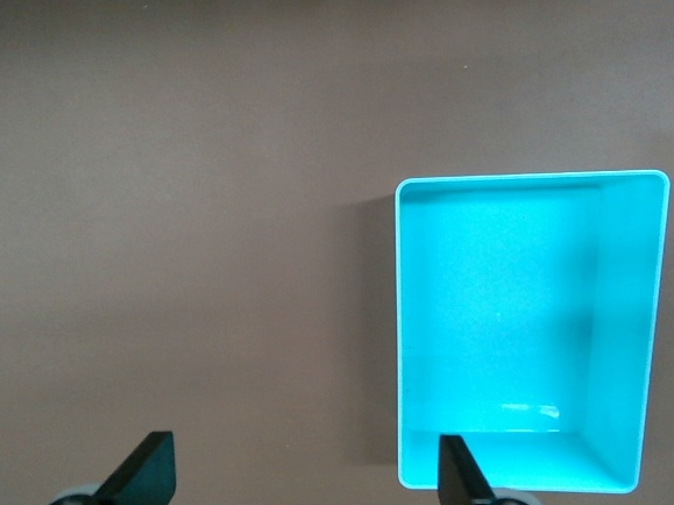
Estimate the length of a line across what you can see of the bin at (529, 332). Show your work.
True size: about 25.7 cm
Edge pixels: (397, 332), (654, 332)
Apparent size = 654 - 397 = 257 px
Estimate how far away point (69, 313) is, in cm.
57.8
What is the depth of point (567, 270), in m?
0.509
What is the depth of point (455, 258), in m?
0.520
